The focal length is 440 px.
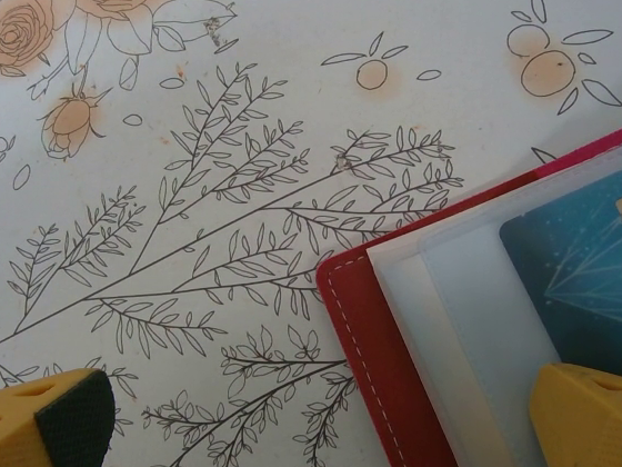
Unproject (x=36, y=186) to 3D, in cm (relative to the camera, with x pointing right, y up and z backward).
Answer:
(-8.3, 1.4, -13.1)

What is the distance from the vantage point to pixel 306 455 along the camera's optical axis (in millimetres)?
109

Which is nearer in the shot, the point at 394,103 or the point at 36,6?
the point at 394,103

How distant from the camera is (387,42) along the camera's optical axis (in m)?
0.115

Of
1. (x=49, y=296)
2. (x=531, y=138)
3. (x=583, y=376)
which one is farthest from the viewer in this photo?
(x=49, y=296)

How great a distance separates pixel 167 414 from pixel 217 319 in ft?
0.094

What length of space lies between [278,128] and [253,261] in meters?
0.037

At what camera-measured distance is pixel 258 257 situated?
0.116 meters

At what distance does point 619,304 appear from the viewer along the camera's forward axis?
0.089m

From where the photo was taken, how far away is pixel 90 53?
5.20 inches

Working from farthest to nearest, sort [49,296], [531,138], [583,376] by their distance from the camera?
1. [49,296]
2. [531,138]
3. [583,376]

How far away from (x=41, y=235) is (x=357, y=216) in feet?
0.307

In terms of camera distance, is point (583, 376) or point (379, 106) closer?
point (583, 376)

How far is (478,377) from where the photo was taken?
0.319 ft

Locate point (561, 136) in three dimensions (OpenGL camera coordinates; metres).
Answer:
(0.061, 0.024, -0.105)

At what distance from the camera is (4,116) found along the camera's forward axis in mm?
136

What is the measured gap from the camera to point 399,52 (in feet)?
0.375

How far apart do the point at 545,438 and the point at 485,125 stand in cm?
7.2

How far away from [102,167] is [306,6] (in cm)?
7.5

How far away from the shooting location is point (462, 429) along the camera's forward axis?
3.78 inches

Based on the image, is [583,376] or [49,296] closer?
[583,376]

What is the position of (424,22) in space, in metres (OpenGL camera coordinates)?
(0.030, 0.056, -0.114)

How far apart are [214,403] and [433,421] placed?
0.055m
